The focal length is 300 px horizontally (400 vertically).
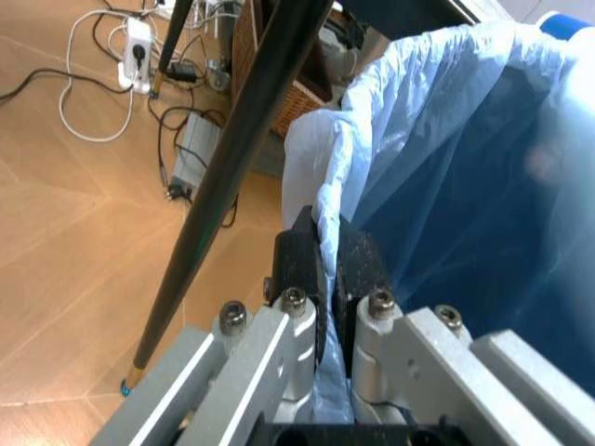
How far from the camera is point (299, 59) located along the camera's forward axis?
308mm

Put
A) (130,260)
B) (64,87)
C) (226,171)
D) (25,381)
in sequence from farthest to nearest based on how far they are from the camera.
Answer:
(64,87), (130,260), (25,381), (226,171)

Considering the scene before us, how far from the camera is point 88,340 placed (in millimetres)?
664

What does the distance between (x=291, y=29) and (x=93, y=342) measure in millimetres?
679

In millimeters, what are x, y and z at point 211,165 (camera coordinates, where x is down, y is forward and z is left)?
(-55, 381, 107)

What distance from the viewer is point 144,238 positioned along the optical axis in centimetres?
83.2

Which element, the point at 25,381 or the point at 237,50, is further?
the point at 237,50

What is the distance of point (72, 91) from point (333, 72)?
913 millimetres

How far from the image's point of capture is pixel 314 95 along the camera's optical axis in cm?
106.9

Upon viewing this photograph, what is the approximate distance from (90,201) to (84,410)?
1.308 ft

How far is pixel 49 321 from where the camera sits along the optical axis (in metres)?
0.644

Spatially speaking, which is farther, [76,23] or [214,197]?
[76,23]

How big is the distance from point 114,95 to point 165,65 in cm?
18.1

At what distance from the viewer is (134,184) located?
0.889m

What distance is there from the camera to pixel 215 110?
1210 mm

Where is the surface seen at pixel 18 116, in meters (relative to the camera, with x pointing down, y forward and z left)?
(-0.215, 0.799, 0.743)

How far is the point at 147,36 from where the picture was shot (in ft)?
3.175

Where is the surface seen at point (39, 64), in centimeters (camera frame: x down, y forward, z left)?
(-35.9, 89.9, 77.1)

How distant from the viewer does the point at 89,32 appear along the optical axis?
105.4 cm

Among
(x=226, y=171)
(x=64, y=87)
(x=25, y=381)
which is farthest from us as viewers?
(x=64, y=87)

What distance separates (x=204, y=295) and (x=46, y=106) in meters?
0.608

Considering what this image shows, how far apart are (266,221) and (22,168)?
681 millimetres

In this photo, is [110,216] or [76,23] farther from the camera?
[76,23]
